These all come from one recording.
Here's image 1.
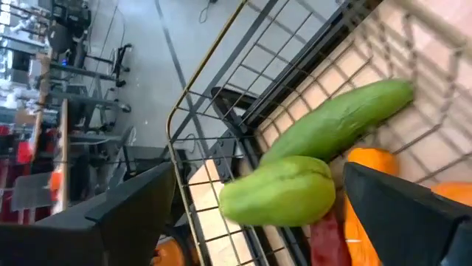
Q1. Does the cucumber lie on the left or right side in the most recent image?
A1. right

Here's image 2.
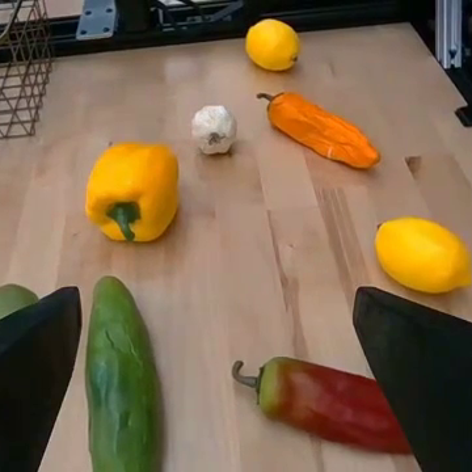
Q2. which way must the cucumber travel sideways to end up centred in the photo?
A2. right

